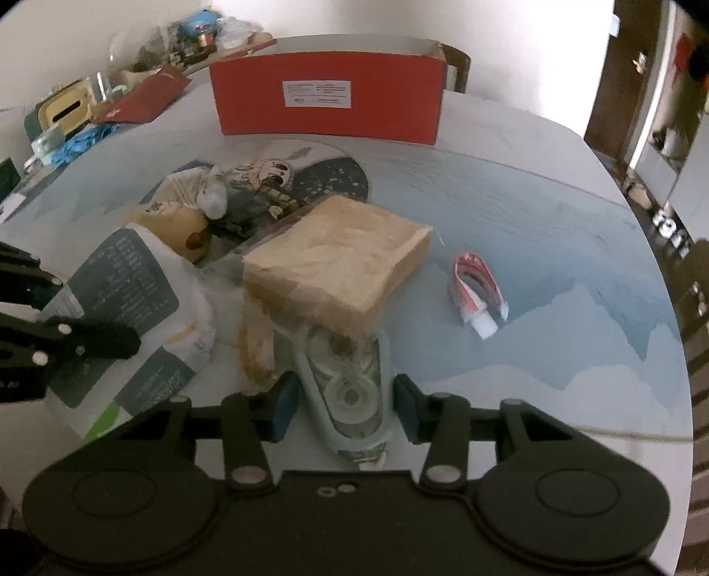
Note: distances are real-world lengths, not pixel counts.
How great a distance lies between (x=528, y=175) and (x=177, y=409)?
15.24 inches

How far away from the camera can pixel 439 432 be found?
7.4cm

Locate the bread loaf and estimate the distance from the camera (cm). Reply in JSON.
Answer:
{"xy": [341, 262], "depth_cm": 17.7}

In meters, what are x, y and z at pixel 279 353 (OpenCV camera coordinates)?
(-0.036, 0.027, 0.170)

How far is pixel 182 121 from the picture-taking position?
18.16 inches

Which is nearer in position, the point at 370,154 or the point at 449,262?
the point at 449,262

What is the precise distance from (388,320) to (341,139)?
0.854ft

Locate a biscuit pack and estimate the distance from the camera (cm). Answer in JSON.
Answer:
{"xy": [257, 350], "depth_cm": 16.7}

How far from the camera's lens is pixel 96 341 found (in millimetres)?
121

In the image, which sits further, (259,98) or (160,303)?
(259,98)

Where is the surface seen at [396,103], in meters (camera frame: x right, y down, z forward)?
(0.053, -0.219, 0.314)

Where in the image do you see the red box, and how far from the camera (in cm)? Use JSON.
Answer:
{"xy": [328, 98], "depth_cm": 32.4}

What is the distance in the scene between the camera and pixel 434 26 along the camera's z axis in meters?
0.838

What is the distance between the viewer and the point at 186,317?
0.568 feet

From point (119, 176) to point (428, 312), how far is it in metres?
0.434

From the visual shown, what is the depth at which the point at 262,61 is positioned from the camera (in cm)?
29.4

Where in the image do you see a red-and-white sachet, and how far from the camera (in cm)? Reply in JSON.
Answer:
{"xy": [464, 291], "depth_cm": 18.2}

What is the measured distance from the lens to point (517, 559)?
0.033 meters

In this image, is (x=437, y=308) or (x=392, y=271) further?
(x=437, y=308)

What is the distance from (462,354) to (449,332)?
16 millimetres

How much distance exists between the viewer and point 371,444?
12.5cm

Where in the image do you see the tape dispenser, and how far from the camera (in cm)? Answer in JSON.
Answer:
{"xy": [350, 386], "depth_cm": 13.7}
